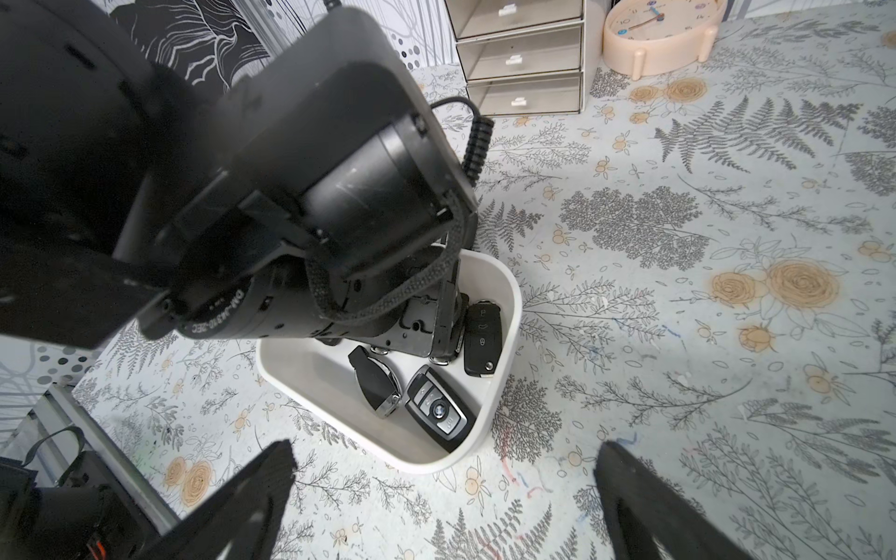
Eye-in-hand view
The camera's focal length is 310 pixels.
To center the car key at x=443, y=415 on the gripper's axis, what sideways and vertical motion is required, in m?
Left 0.001 meters and down 0.122 meters.
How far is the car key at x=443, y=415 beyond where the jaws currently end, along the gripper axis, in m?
Roughly 0.124 meters.
